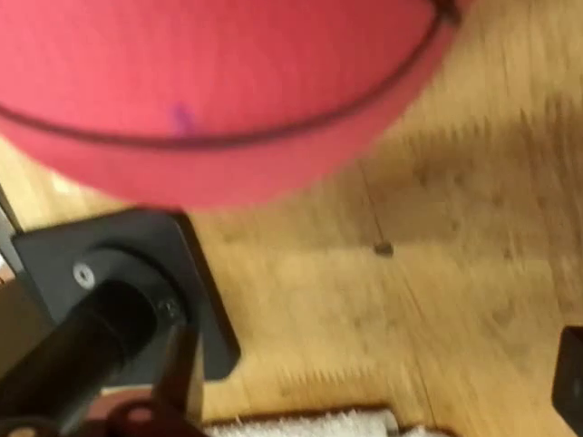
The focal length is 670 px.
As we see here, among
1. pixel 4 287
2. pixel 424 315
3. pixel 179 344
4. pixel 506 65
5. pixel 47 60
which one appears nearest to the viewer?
pixel 47 60

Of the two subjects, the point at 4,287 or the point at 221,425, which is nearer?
the point at 221,425

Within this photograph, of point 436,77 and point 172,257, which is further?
point 172,257

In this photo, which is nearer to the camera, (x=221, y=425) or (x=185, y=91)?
(x=185, y=91)

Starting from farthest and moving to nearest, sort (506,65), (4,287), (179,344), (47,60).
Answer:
(4,287)
(506,65)
(179,344)
(47,60)

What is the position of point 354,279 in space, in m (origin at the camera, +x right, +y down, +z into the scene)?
(0.022, 0.022, 0.233)

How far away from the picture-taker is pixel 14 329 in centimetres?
74.5

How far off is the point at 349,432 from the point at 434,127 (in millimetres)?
118

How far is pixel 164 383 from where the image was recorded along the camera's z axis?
0.125 meters

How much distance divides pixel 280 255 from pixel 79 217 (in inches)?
3.28

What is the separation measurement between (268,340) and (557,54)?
14.1 cm

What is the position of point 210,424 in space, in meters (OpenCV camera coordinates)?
(-0.035, 0.090, 0.282)

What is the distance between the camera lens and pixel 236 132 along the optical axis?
112 millimetres

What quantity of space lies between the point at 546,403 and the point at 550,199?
0.075m

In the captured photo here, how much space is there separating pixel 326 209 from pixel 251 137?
0.114 meters

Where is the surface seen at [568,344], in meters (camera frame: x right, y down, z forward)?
(0.064, 0.029, 0.157)

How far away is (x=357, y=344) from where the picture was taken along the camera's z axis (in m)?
0.244

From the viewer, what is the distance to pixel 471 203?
20.9 cm

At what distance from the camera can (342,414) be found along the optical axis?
0.254m

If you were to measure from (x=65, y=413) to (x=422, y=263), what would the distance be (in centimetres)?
12.7

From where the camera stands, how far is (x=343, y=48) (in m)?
0.111

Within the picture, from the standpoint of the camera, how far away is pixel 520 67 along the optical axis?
0.621 ft

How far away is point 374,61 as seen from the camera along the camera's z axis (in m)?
0.117
